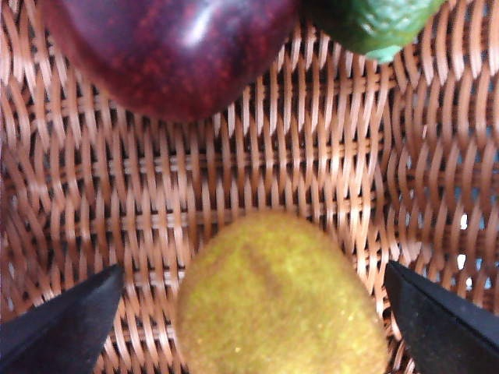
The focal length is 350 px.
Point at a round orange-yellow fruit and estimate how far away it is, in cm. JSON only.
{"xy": [281, 300], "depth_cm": 9.0}
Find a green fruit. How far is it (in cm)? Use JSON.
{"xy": [373, 22], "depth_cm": 9.4}
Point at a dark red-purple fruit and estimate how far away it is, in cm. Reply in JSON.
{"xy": [168, 51], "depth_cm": 7.6}
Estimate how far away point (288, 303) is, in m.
0.09
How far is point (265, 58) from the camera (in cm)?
9.1
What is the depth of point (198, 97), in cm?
9.0
